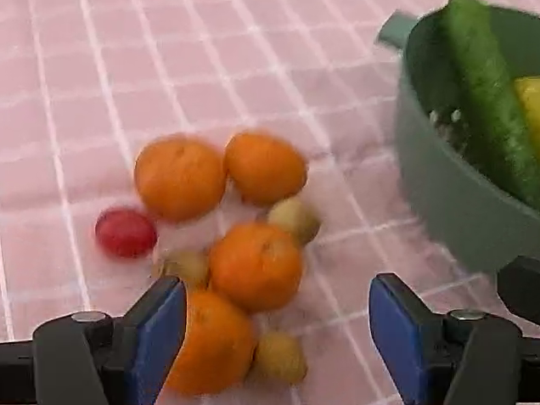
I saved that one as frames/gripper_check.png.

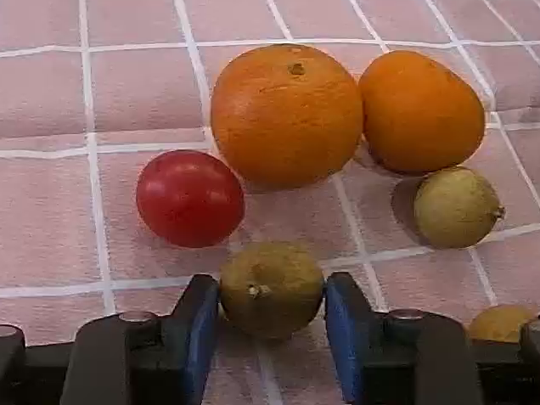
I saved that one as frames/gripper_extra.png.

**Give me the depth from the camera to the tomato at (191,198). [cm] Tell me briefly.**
Close to 16.9 cm.

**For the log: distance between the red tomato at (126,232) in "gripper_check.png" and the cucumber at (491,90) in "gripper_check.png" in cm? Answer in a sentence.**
I get 21.0 cm.

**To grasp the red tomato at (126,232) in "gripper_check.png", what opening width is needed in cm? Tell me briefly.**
About 3.1 cm.

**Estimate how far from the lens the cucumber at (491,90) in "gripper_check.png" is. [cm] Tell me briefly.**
Looks like 34.2 cm.

